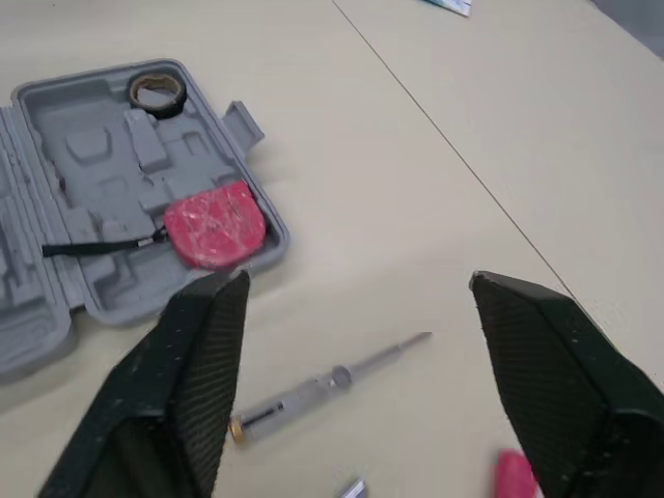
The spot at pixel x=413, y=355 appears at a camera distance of 25 centimeters.
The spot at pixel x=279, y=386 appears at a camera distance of 23 centimeters.
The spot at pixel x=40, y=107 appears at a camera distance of 29 centimeters.
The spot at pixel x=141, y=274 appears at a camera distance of 24 centimeters.
